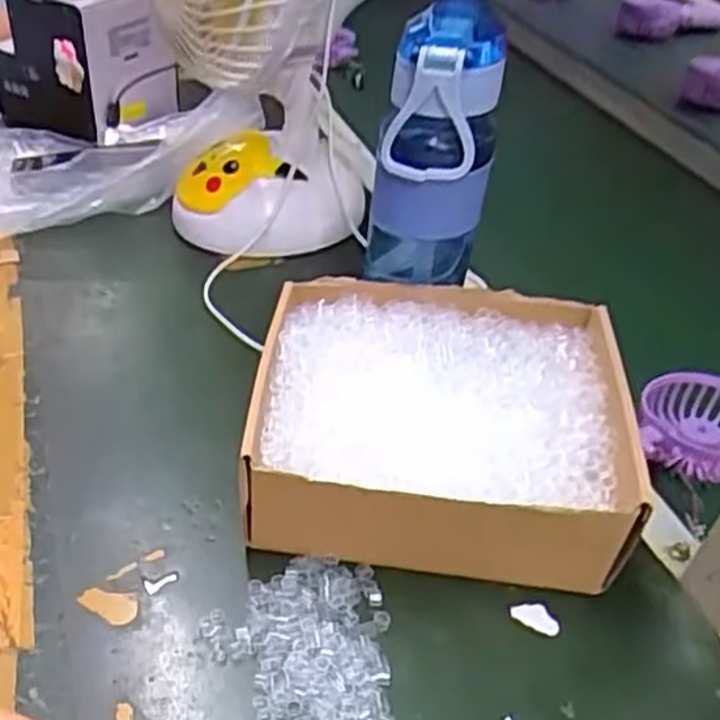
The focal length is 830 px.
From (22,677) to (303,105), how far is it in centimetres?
53.8

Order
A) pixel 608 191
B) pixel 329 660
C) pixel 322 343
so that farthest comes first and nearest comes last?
pixel 608 191, pixel 322 343, pixel 329 660

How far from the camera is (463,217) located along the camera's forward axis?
59.2 centimetres

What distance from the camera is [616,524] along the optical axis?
44.5 cm

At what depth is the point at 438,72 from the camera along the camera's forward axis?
1.793ft

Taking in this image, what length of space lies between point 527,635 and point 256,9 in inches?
17.54

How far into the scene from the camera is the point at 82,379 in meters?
0.599

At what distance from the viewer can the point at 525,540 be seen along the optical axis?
1.491ft

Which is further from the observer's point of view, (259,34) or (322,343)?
(259,34)

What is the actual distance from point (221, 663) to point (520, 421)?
221 millimetres

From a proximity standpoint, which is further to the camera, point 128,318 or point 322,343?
point 128,318

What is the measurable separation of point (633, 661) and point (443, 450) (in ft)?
0.487

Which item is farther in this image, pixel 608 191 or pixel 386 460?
pixel 608 191

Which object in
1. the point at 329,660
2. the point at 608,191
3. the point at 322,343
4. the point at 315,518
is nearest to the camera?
the point at 329,660

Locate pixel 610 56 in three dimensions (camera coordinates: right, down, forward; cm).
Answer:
(36.1, -44.1, 147.9)

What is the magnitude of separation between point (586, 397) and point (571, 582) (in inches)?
4.56

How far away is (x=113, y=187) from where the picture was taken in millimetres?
785

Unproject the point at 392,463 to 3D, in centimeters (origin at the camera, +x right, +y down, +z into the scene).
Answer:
(1.5, 5.8, 45.5)

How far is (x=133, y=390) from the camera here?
0.595 metres

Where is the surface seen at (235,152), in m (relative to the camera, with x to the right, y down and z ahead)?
(-0.113, -0.173, 0.754)

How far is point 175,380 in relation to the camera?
60.0 centimetres

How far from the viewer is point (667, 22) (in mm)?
1472

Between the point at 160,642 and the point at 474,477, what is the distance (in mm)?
189
